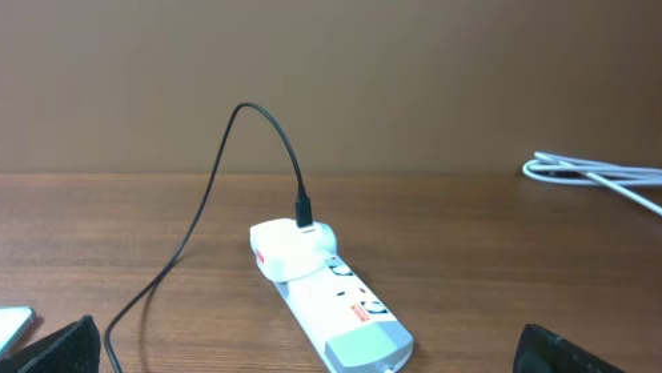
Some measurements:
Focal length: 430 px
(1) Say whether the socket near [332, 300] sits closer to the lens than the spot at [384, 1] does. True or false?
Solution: True.
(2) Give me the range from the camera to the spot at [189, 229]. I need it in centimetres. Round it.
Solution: Around 49 centimetres.
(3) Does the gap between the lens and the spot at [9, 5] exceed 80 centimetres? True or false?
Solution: False.
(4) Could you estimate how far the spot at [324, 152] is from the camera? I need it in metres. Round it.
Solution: Around 0.64 metres.
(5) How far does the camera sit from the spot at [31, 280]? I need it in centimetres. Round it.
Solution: Around 40 centimetres.
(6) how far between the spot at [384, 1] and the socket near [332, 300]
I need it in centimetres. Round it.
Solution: Around 39 centimetres.
